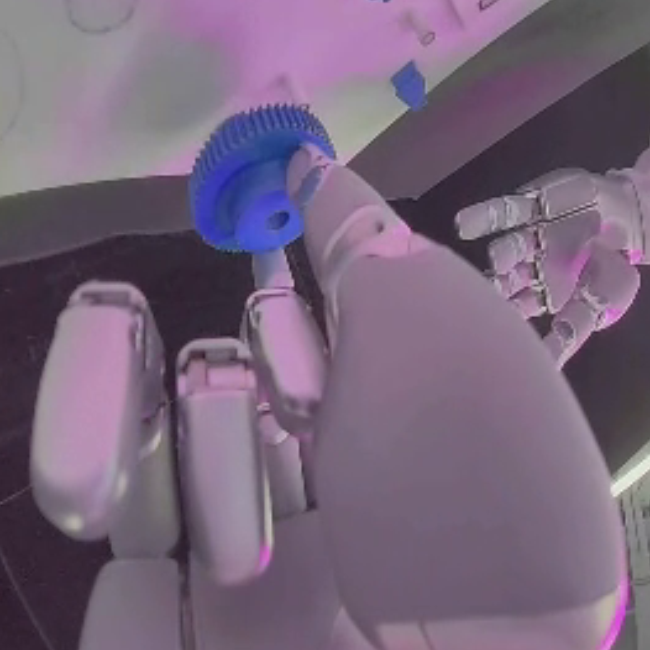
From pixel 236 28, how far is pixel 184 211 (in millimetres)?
142

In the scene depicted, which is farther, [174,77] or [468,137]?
[468,137]

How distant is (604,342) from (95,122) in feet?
4.057

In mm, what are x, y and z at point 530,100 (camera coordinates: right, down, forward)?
(315, -283, 409)

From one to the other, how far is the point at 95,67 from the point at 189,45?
0.038m

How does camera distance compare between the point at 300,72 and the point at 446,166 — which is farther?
the point at 446,166

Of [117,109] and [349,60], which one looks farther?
[349,60]

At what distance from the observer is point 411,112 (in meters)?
0.283

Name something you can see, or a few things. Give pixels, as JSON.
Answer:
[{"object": "gear", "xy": [255, 176]}]

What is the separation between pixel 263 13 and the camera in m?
0.116

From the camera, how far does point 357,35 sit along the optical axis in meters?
0.155

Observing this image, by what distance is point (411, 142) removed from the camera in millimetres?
363

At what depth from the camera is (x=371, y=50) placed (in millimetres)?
172

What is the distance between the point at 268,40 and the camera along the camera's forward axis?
13.1 centimetres

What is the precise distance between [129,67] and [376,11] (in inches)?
4.75

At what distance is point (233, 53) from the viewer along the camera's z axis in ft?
0.420

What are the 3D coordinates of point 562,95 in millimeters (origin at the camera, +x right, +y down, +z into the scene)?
(424, -336, 448)

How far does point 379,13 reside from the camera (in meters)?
0.143
